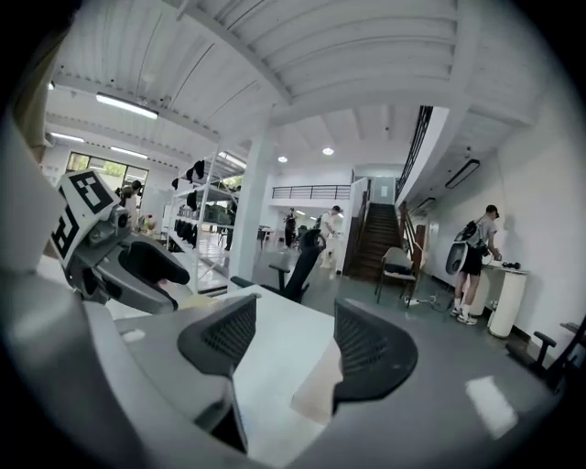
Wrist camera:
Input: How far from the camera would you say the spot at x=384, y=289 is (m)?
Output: ~2.21 m
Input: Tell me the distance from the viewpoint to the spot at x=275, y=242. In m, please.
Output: ~6.35 m
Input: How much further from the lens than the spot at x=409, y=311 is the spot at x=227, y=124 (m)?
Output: ~0.71 m
